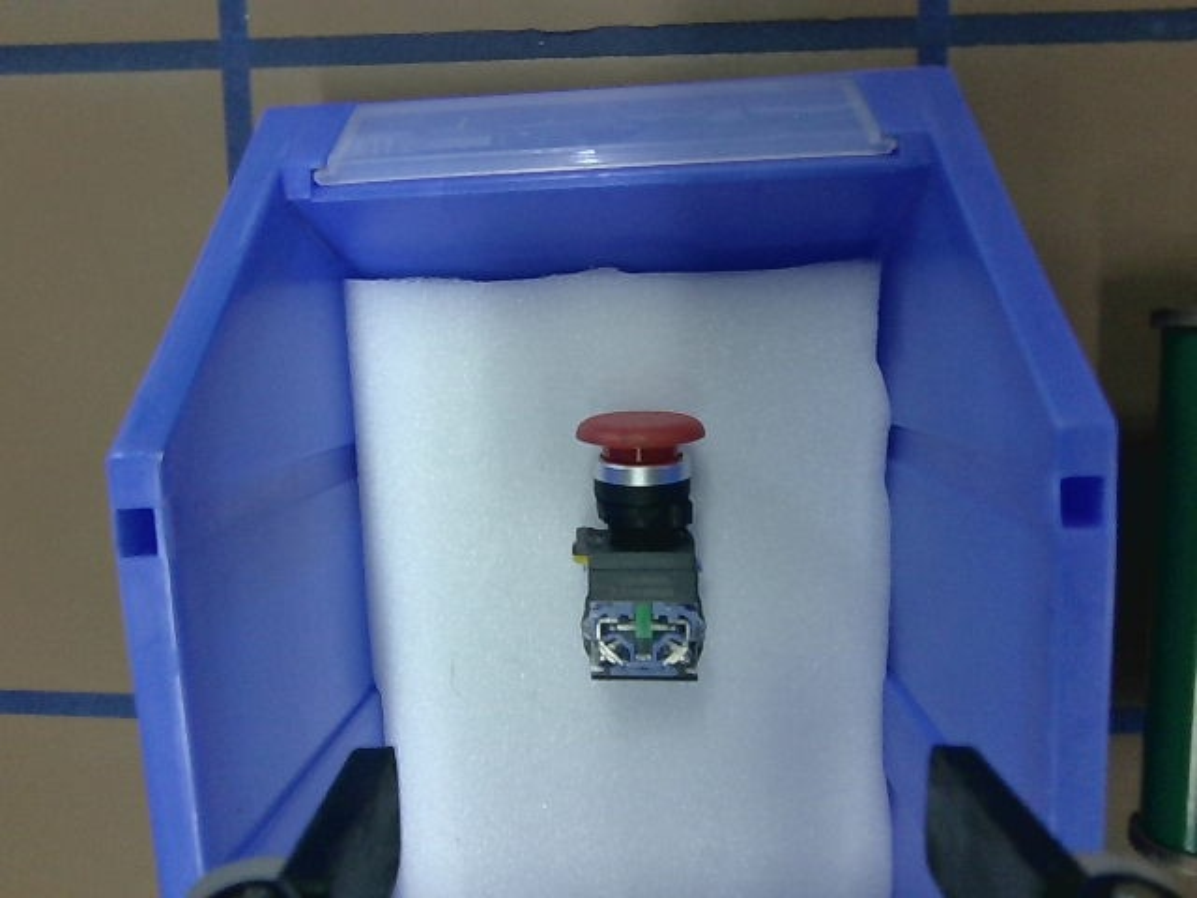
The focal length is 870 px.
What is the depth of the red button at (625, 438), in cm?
25.0
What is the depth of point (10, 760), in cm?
33.8
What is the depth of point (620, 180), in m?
0.23
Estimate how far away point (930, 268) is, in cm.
23.0
